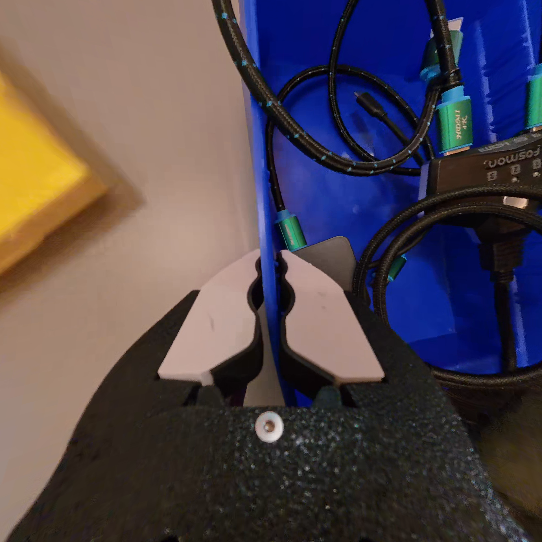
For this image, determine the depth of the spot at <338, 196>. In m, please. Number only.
0.204
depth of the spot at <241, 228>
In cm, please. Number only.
21.3
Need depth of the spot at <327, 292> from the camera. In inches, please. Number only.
3.7
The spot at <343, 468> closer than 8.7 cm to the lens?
yes
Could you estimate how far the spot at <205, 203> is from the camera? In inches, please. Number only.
8.3
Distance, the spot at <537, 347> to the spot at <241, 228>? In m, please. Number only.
0.246
